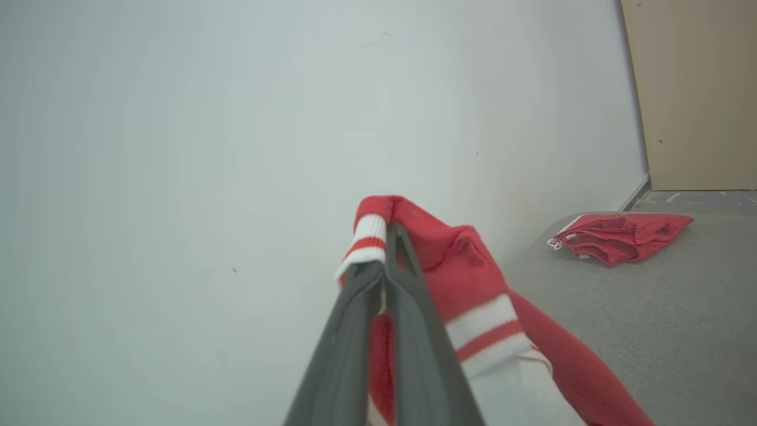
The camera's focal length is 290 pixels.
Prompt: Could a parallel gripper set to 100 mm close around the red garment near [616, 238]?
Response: yes

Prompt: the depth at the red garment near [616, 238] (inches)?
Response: 17.4 in

